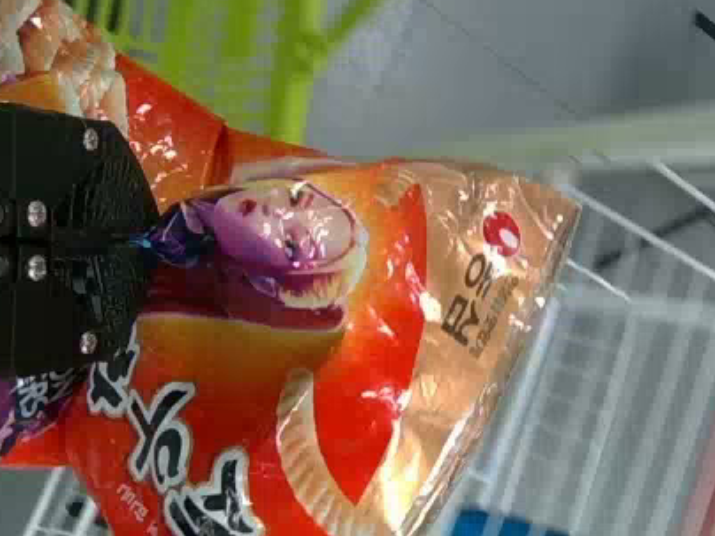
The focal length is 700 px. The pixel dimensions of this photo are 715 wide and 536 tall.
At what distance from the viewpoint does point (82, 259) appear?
0.447 ft

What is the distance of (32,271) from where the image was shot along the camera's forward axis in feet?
0.41

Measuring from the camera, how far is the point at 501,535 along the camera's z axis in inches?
18.04

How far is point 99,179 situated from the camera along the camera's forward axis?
0.459 feet

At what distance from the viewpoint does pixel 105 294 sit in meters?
0.14

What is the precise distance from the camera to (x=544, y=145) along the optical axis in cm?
29.2
